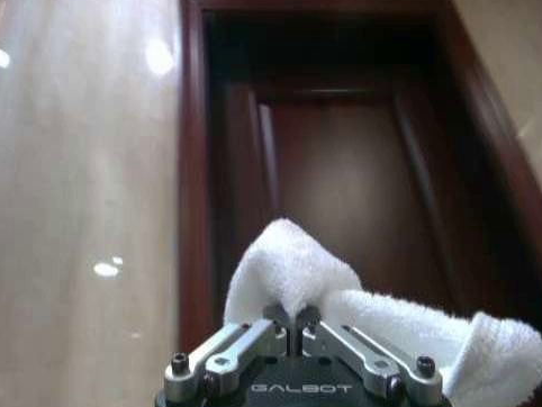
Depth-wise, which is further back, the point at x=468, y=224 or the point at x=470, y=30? The point at x=470, y=30
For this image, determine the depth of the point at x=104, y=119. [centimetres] 83.4 cm
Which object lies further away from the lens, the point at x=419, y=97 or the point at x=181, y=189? The point at x=419, y=97
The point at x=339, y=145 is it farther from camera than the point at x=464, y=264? Yes
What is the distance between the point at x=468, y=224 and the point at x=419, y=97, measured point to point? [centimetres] 33.0 cm
